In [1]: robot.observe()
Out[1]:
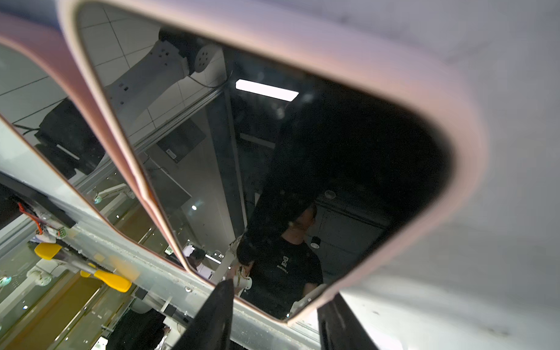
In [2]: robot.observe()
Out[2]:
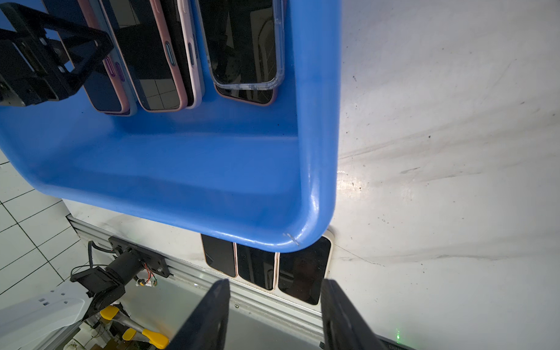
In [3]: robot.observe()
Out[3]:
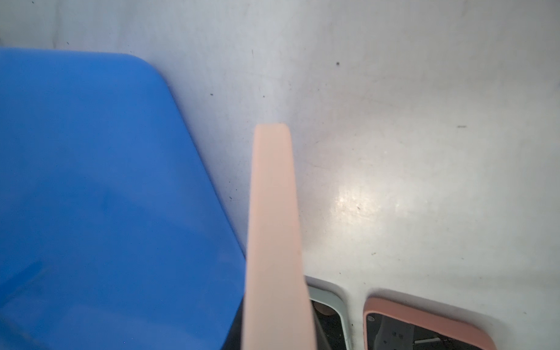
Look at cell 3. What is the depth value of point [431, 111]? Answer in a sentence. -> It's about 0.088 m away.
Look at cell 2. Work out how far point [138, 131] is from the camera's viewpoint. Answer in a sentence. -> It's about 0.313 m away.
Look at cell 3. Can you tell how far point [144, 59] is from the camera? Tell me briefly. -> 0.144 m, roughly.
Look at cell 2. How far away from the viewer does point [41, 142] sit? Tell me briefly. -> Somewhere near 0.260 m.
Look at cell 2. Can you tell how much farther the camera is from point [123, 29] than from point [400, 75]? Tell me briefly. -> Roughly 0.037 m farther from the camera.
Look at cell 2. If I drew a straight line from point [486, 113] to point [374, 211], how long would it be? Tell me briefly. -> Estimated: 0.124 m.
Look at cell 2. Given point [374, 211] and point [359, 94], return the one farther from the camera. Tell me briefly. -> point [374, 211]
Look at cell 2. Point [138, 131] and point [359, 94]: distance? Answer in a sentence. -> That's roughly 0.318 m.
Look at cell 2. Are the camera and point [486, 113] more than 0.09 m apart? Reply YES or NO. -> YES
